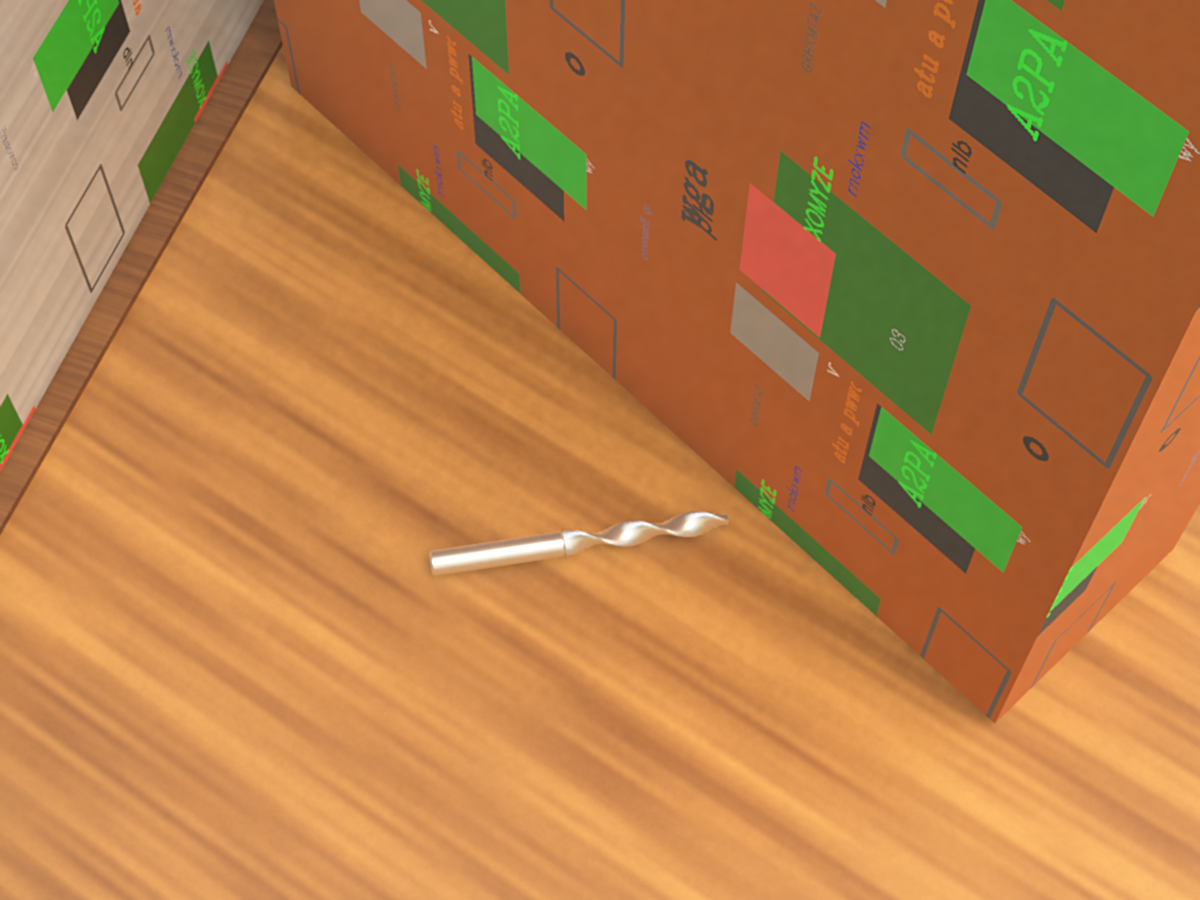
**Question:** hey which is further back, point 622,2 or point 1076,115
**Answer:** Point 622,2

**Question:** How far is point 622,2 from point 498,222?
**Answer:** 9.9 cm

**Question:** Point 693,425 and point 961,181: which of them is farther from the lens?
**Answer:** Point 693,425

